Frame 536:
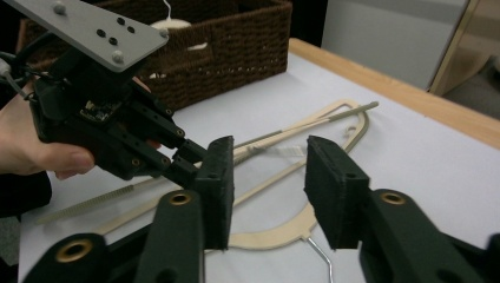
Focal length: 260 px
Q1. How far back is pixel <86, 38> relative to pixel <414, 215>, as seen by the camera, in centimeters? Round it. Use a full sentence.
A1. Seen from the camera, pixel <86, 38> lies further off than pixel <414, 215> by about 7cm.

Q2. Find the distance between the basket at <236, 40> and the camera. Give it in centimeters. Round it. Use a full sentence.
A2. From the lens, the basket at <236, 40> is about 39cm away.

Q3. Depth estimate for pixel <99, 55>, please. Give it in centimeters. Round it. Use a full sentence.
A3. The distance between the lens and pixel <99, 55> is 14cm.

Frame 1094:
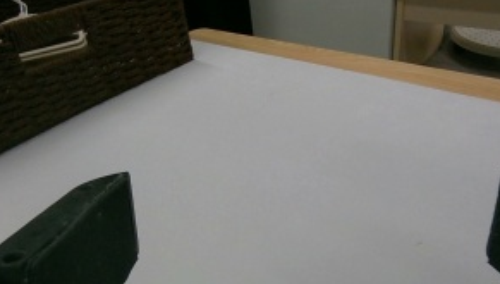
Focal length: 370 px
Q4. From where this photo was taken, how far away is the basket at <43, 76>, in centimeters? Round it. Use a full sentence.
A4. Measured from the camera, the basket at <43, 76> is 45cm away.

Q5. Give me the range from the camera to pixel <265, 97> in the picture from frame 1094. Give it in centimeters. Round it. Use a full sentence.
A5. Relative to the camera, pixel <265, 97> in the picture from frame 1094 sits at a depth of 45cm.

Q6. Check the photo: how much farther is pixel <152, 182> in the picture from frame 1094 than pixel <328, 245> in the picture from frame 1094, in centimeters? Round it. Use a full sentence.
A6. The camera's distance to pixel <152, 182> in the picture from frame 1094 is greater than its distance to pixel <328, 245> in the picture from frame 1094 by 9cm.

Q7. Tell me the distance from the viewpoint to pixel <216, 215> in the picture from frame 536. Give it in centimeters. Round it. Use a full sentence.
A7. The distance between the lens and pixel <216, 215> in the picture from frame 536 is 8cm.

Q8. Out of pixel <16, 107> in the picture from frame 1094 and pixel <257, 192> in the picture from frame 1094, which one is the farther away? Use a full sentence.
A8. Between pixel <257, 192> in the picture from frame 1094 and pixel <16, 107> in the picture from frame 1094, the one that lies farther from the camera is pixel <16, 107> in the picture from frame 1094.

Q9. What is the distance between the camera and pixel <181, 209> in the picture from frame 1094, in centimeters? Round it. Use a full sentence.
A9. Pixel <181, 209> in the picture from frame 1094 sits 31cm from the camera.

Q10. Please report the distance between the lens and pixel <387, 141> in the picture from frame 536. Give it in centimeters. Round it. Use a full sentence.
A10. Looking through the camera, pixel <387, 141> in the picture from frame 536 is about 32cm away.

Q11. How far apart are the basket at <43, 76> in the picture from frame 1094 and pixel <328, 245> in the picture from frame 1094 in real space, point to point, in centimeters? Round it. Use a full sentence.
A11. The straight-line distance between the basket at <43, 76> in the picture from frame 1094 and pixel <328, 245> in the picture from frame 1094 is 37cm.

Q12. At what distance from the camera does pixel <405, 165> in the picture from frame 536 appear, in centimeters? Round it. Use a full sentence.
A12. Pixel <405, 165> in the picture from frame 536 is at a depth of 29cm.

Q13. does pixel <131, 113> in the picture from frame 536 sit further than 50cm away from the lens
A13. no

